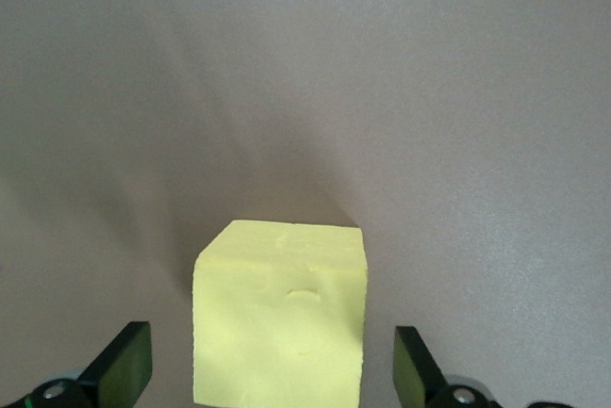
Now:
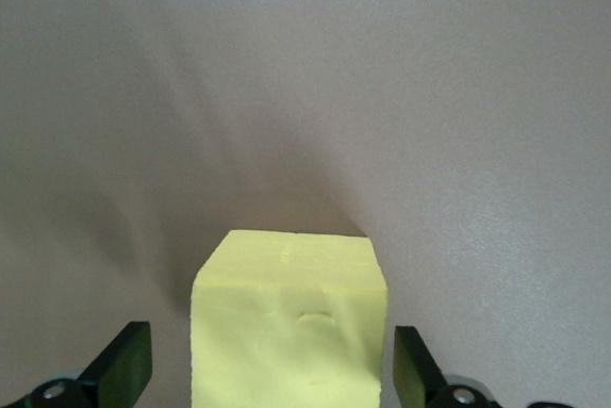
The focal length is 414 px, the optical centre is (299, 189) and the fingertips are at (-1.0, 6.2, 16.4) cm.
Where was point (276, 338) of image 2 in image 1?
[267, 312]
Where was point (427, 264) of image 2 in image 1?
[414, 253]
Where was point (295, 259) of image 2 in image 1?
[288, 244]
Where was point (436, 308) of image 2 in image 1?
[424, 295]
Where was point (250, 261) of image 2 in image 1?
[247, 245]
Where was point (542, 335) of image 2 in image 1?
[525, 321]
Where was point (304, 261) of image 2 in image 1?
[297, 246]
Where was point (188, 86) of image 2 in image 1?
[197, 88]
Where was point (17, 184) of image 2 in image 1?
[42, 177]
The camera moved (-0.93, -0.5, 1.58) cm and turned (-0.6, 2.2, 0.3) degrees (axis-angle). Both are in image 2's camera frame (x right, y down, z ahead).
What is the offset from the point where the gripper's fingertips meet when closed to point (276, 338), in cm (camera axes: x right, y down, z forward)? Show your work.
Same point in image 1: (267, 312)
Lens distortion: small
Corrected for the turn = (267, 312) rotated by (0.6, -2.2, -0.3) degrees = (252, 308)
Parallax in y = 308 - 338 = -30 px
Pixels from centre = 308 - 189 = 119 px
Depth = (focal length · move down - pixels from centre · move ahead) / parallax = (414 · (-0.5) - 119 · 1.58) / (-30) = (-207 - 188.02) / (-30) = -395.02 / (-30) = 13.2 cm
Right of the camera = (x - centre x) · depth / focal length = (276 - 299) · 13.2 / 414 = -0.7 cm
Down from the camera = (y - centre y) · depth / focal length = (338 - 189) · 13.2 / 414 = 4.8 cm
From the fingertips = (right, down, depth) - fingertips = (-0.7, 4.8, 13.2) - (-1.0, 6.2, 16.4) = (0.3, -1.4, -3.2) cm
Between the fingers? maybe
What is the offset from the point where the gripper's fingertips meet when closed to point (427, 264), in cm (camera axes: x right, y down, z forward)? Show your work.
Same point in image 1: (414, 253)
Lens distortion: small
Corrected for the turn = (414, 253) rotated by (0.6, -2.2, -0.3) degrees = (397, 247)
Parallax in x = 397 - 427 = -30 px
Pixels from centre = 397 - 299 = 98 px
Depth = (focal length · move right - pixels from centre · move ahead) / parallax = (414 · (-0.93) - 98 · 1.58) / (-30) = (-385.02 - 154.84) / (-30) = -539.86 / (-30) = 18.0 cm
Right of the camera = (x - centre x) · depth / focal length = (427 - 299) · 18.0 / 414 = 5.6 cm
Down from the camera = (y - centre y) · depth / focal length = (264 - 189) · 18.0 / 414 = 3.3 cm
From the fingertips = (right, down, depth) - fingertips = (5.6, 3.3, 18.0) - (-1.0, 6.2, 16.4) = (6.6, -2.9, 1.6) cm
Between the fingers? no
